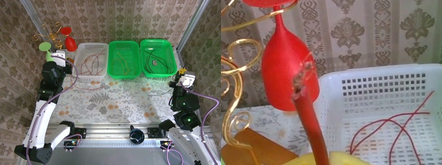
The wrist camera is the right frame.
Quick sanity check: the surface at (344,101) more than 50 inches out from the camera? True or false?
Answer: False
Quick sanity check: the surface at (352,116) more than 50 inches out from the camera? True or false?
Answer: False
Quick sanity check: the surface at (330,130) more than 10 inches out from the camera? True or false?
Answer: True
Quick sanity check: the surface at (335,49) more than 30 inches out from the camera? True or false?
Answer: False
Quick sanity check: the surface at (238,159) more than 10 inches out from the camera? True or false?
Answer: True
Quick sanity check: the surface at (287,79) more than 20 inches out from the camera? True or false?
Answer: False
